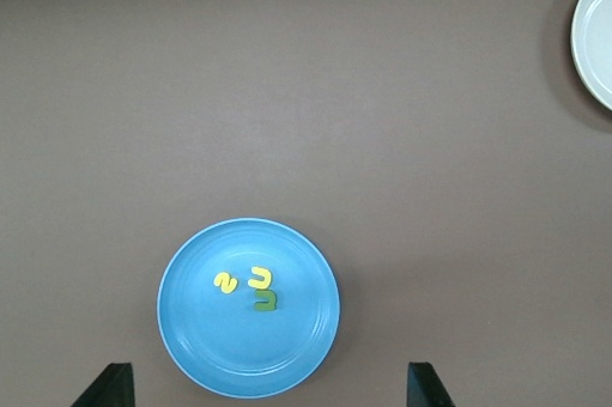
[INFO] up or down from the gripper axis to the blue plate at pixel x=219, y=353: down
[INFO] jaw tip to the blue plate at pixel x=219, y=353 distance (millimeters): 380
